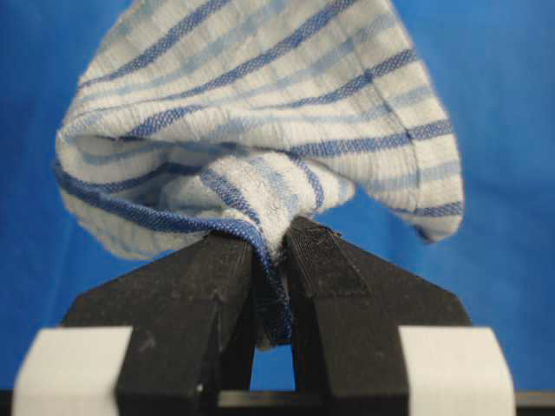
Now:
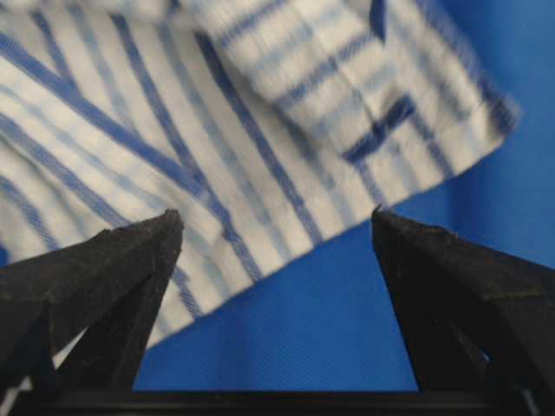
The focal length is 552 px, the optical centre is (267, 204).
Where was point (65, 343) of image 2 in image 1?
on the gripper
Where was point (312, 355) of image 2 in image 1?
out of view
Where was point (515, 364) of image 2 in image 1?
on the gripper
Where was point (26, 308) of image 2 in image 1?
on the gripper
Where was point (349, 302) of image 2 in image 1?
out of view
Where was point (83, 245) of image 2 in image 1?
on the gripper
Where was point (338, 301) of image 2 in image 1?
out of view
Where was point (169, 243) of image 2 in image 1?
on the gripper
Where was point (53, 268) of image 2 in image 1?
on the gripper
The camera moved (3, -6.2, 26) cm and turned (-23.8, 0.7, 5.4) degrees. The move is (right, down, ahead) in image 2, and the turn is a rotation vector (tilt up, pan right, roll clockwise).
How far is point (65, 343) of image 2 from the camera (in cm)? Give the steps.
Same point in image 1: it moves with the camera, so can't triangulate
Estimated depth ≈ 9.7 cm
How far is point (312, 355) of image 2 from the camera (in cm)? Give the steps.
Same point in image 1: out of view, so can't triangulate
Estimated depth ≈ 21.9 cm
